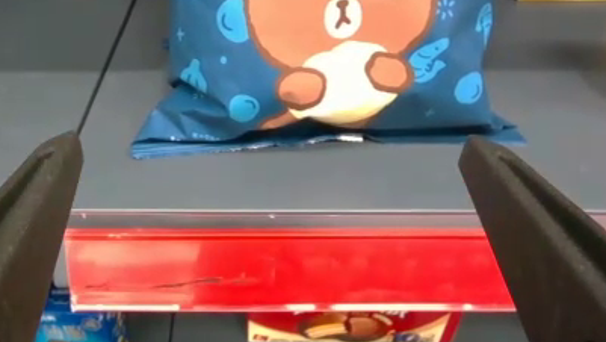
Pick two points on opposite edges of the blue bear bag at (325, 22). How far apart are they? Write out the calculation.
Actual size: about 15.9 cm
Edge pixels: (171, 24), (491, 20)
Apparent size = sqrt((491 - 171)^2 + (24 - 20)^2) = 320 px
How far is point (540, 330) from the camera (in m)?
0.092
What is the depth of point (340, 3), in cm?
22.3
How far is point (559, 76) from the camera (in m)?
0.324
